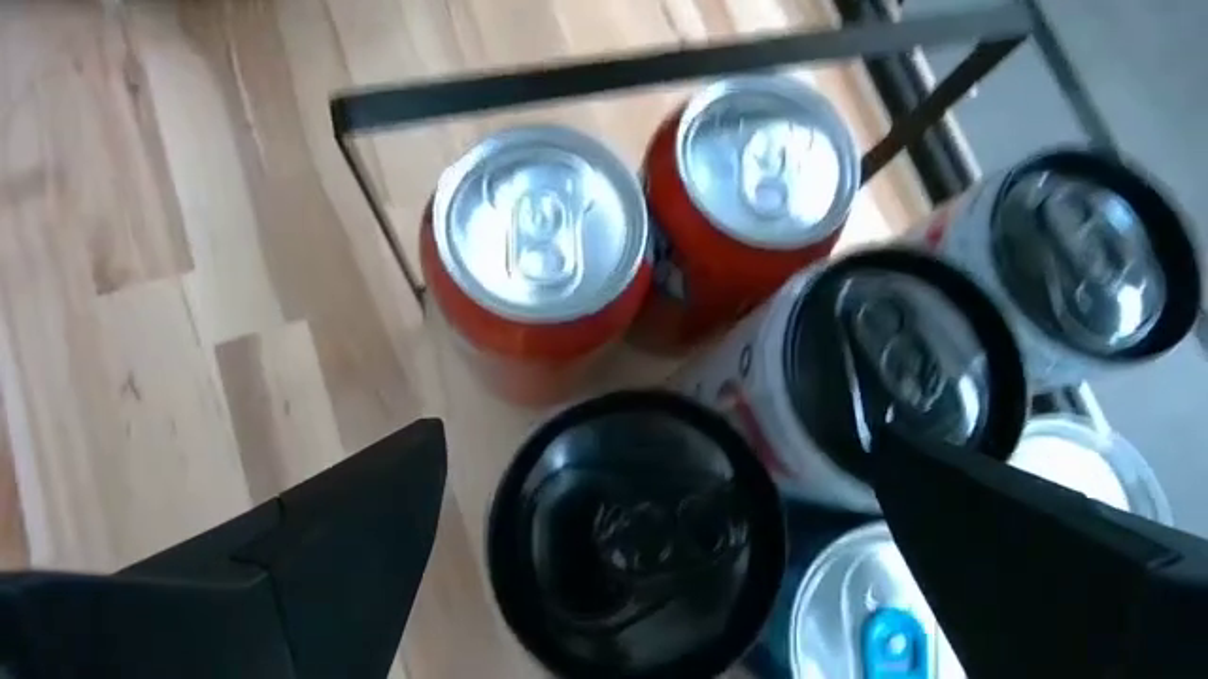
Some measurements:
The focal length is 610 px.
Q1. Measure the red canned beverage @ (1063, 232) to the can @ (535, 229), straight line. Round it.
A1. Approx. 0.13 m.

Q2. Quick check: width of the can @ (535, 229)? Round it.
A2. Approx. 0.06 m.

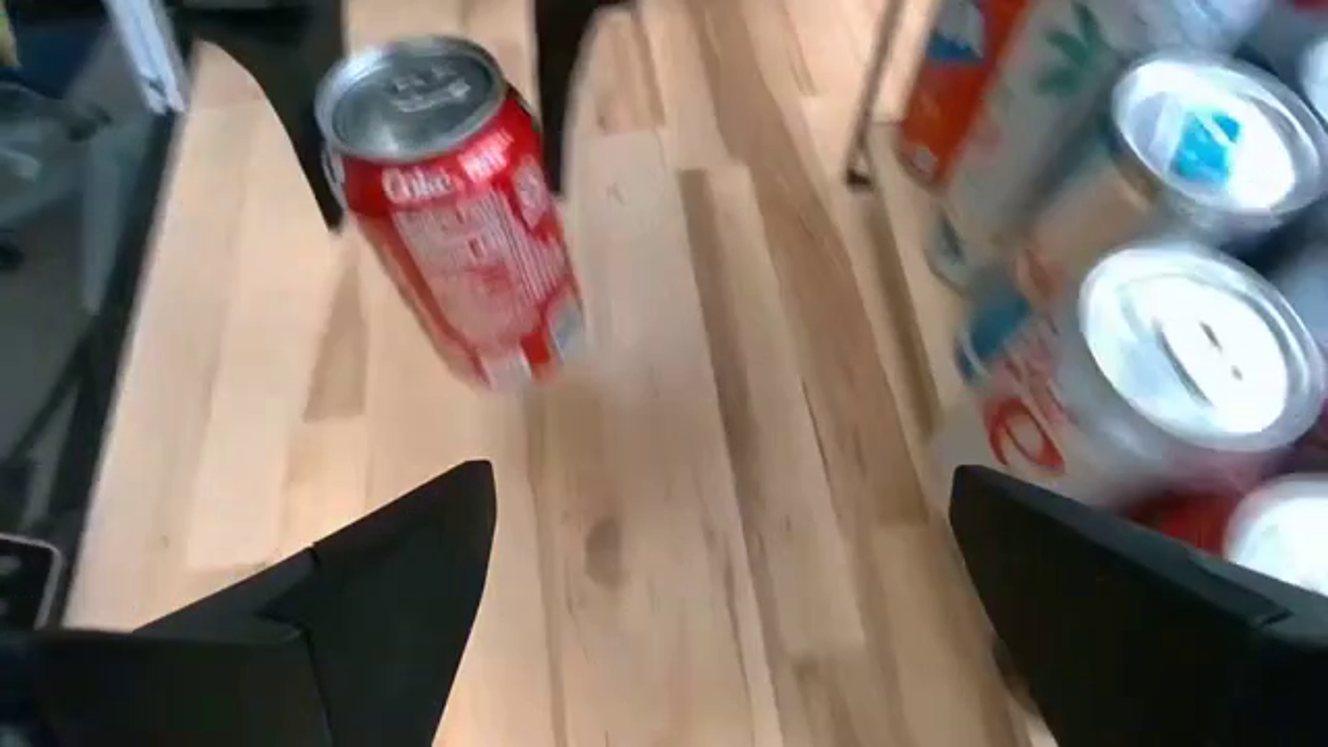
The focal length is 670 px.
Q3. Measure the red canned beverage @ (436, 173) to the can @ (1150, 391), straight line. Round it.
A3. Approx. 0.19 m.

Q4. Quick check: width of the red canned beverage @ (436, 173)? Round it.
A4. Approx. 0.06 m.

